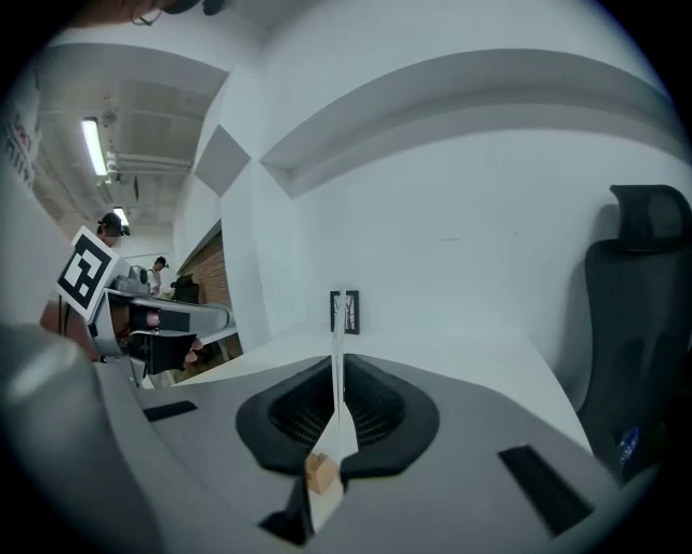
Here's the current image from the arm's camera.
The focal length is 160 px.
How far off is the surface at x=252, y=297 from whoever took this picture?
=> The camera is 61.2 cm from the surface at x=252, y=297.
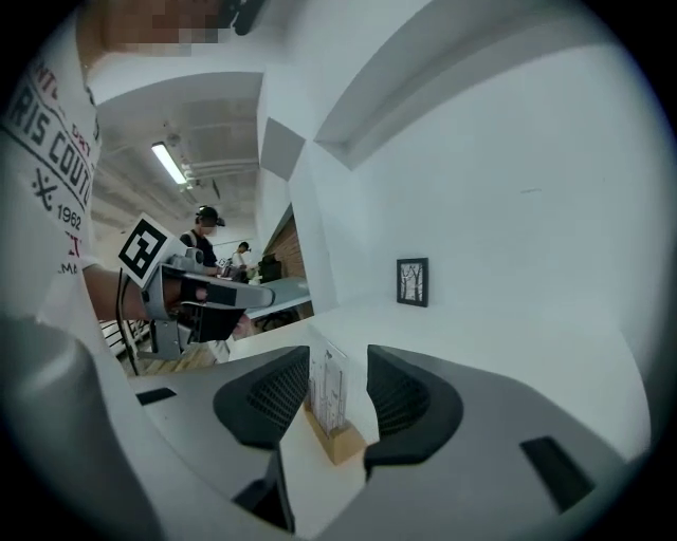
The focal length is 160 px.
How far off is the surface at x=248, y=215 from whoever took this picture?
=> The camera is 408.2 cm from the surface at x=248, y=215.
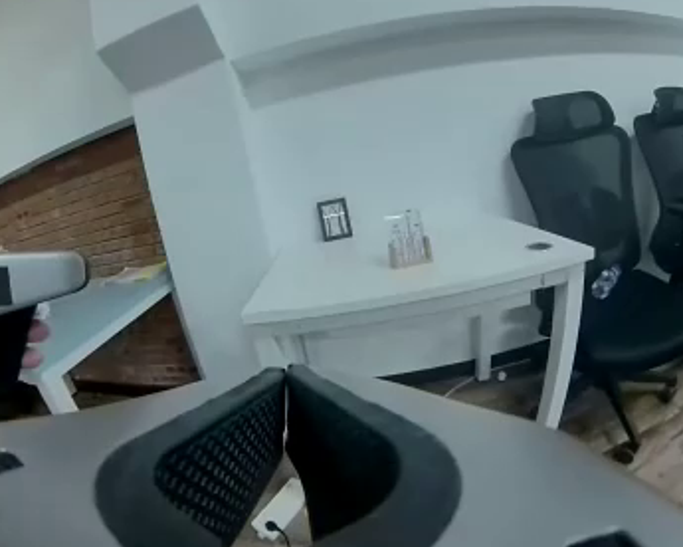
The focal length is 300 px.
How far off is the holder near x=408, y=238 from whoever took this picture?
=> The camera is 74.9 cm from the holder near x=408, y=238.
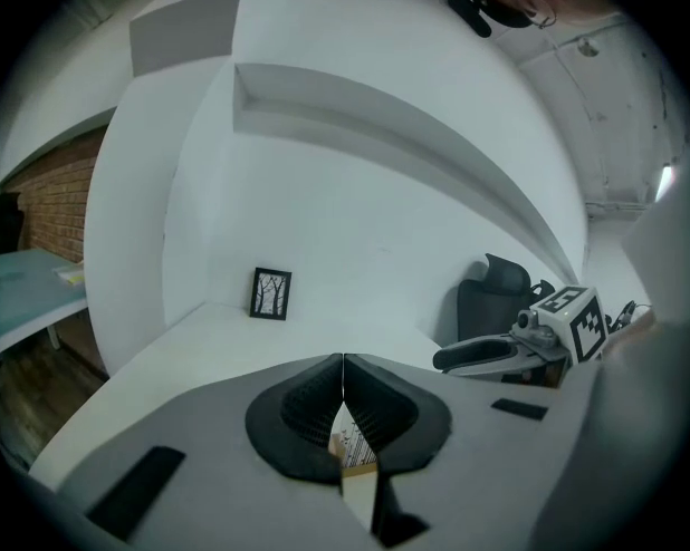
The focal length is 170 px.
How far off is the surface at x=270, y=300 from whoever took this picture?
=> The camera is 48.6 cm from the surface at x=270, y=300.
